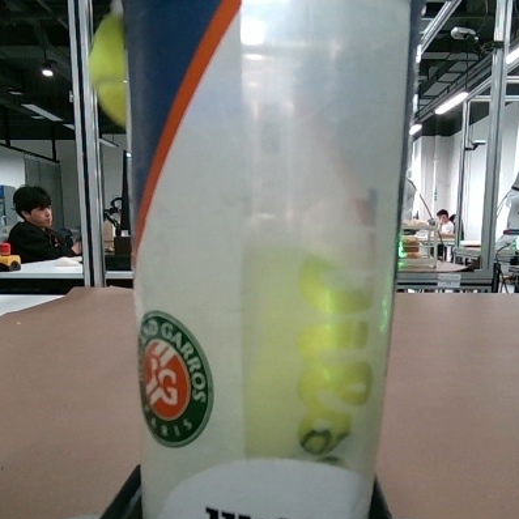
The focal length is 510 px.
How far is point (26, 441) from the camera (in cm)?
36.2
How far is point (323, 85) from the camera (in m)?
0.09
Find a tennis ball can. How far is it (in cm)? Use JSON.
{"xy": [269, 105], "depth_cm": 8.7}
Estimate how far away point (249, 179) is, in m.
0.09
